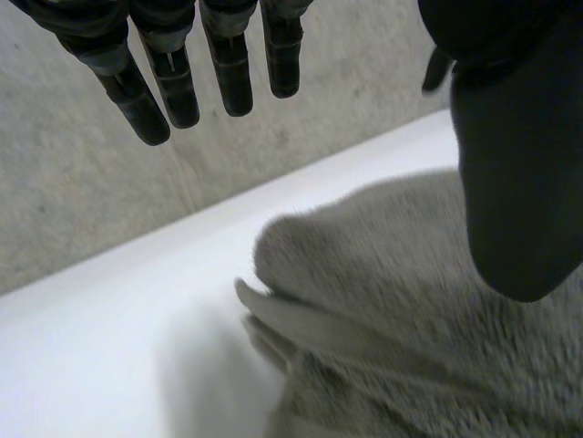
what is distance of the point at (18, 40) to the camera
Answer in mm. 492 millimetres
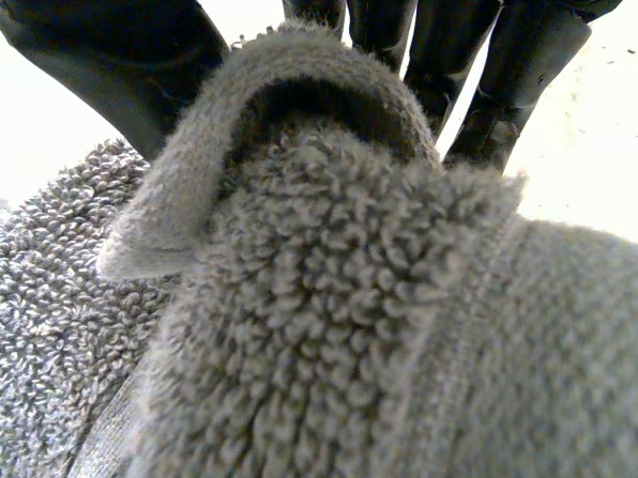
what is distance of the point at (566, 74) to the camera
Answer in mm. 596 millimetres
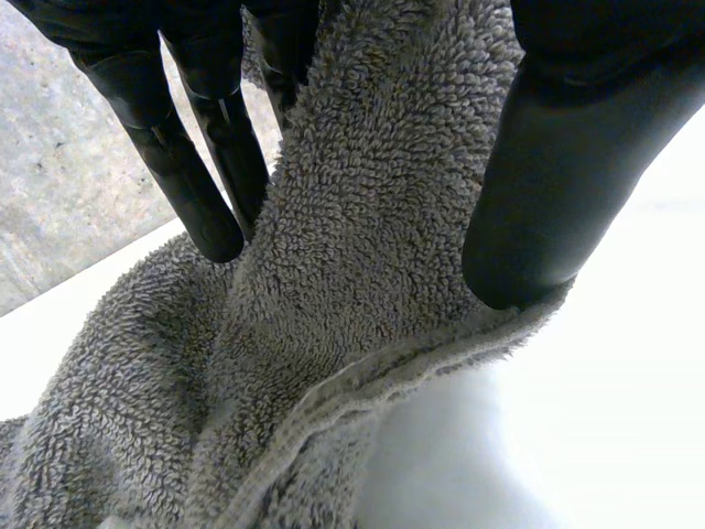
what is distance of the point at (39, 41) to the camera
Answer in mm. 575 millimetres
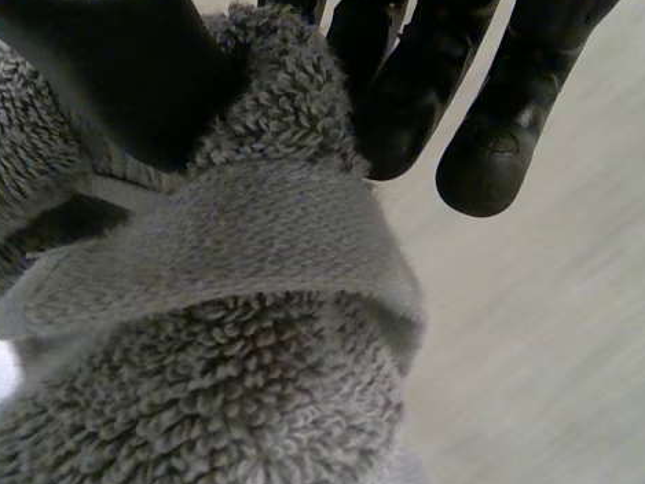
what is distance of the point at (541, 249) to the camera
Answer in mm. 526 millimetres
